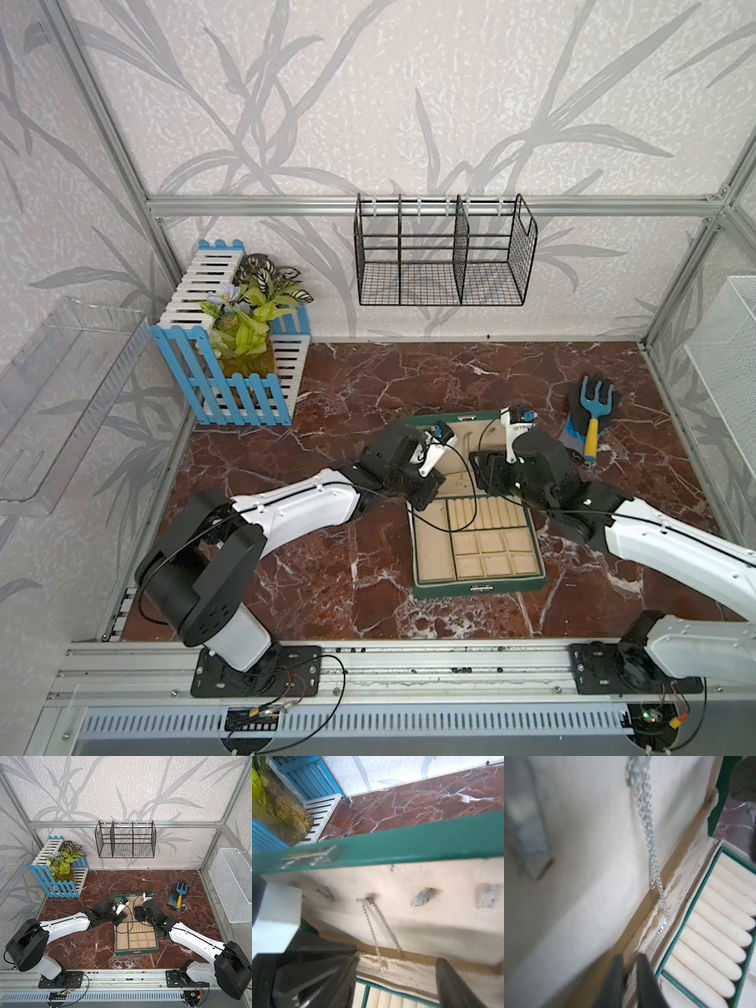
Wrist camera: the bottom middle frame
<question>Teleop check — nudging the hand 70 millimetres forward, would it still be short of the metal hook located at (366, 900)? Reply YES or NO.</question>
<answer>NO</answer>
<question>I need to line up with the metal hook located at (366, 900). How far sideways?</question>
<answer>2.3 centimetres to the left</answer>
